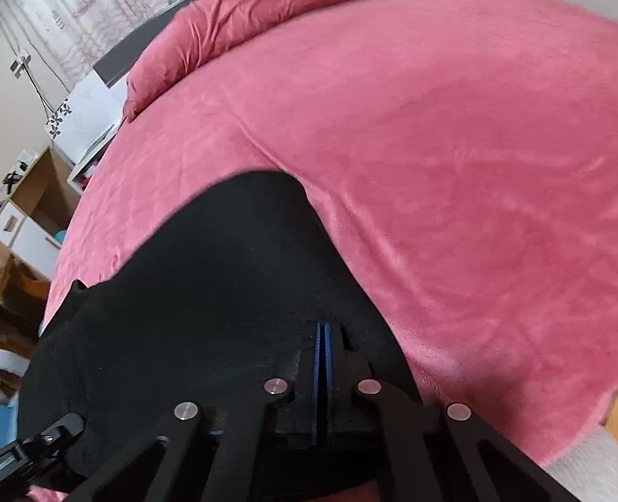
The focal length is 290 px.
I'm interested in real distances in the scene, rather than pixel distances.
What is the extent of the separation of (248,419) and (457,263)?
0.477ft

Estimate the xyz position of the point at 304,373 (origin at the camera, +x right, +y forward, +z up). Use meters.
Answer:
(-0.002, 0.087, -0.039)

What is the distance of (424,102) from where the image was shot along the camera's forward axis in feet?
0.833

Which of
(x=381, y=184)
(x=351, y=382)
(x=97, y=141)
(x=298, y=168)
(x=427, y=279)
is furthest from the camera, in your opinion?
(x=97, y=141)

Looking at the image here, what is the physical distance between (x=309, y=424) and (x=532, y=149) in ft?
0.827

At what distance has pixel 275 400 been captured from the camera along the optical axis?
2.89 inches

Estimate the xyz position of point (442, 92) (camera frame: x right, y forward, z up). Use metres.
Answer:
(0.143, 0.254, 0.173)

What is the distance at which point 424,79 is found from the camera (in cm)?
27.9

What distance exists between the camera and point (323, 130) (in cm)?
28.2

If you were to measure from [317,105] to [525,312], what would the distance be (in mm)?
308

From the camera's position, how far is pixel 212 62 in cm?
84.4

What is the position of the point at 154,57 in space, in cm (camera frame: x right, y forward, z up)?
(-62.6, 82.9, 76.4)

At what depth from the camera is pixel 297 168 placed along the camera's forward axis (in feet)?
0.854

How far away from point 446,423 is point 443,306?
95 mm

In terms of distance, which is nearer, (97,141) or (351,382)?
(351,382)

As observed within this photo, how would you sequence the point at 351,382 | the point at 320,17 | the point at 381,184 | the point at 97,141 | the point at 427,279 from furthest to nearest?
the point at 97,141 → the point at 320,17 → the point at 381,184 → the point at 427,279 → the point at 351,382

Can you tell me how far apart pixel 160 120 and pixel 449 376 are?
0.792 m

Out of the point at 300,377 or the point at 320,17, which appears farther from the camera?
the point at 320,17

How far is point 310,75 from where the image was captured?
0.390m

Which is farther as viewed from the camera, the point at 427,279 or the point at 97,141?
the point at 97,141

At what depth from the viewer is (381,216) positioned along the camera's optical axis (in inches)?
7.73

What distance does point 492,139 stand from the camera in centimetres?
19.7

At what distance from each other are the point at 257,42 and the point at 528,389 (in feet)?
3.492
